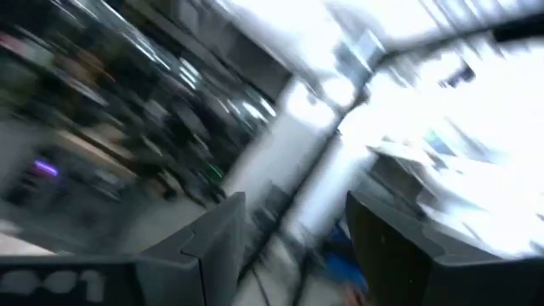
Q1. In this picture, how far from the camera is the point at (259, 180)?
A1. About 531 cm.

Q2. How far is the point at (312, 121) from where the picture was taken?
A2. About 534 cm.

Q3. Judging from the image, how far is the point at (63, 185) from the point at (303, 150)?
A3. About 395 cm.

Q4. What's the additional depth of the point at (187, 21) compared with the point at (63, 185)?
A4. About 223 cm.

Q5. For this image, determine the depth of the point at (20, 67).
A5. About 350 cm.

